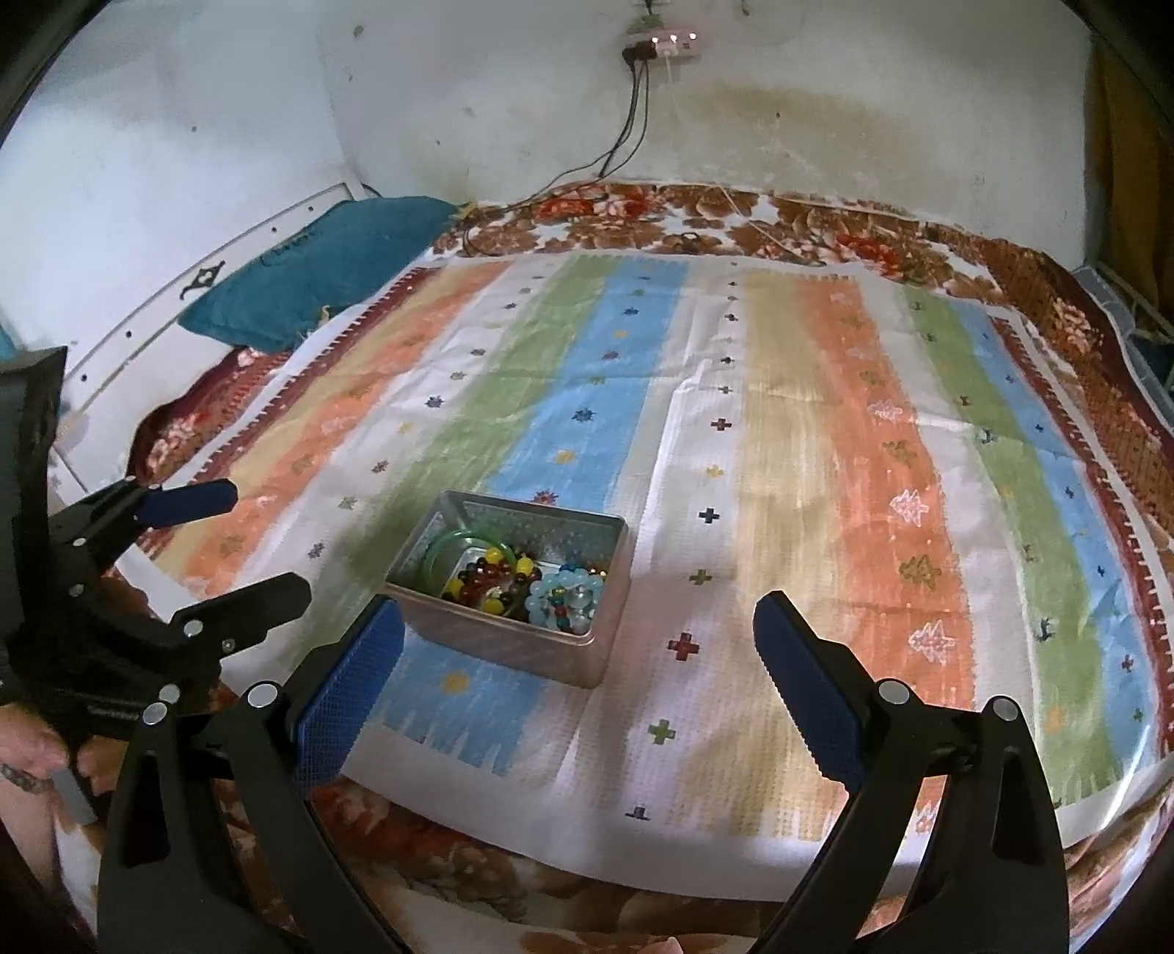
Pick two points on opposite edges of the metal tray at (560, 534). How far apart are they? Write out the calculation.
Actual span ~ 10.9 cm
Opposite edges: (486, 659), (530, 503)
Apparent span = sqrt((530 - 486)**2 + (659 - 503)**2) = 162 px
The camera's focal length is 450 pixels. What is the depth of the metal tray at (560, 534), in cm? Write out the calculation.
Distance from the camera = focal length * actual span / apparent span = 450 * 10.9 / 162 = 30.3 cm
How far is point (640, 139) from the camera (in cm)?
82.0
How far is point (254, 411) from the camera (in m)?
0.578
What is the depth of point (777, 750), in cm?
21.7
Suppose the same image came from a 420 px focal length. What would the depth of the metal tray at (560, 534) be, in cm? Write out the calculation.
Distance from the camera = focal length * actual span / apparent span = 420 * 10.9 / 162 = 28.3 cm
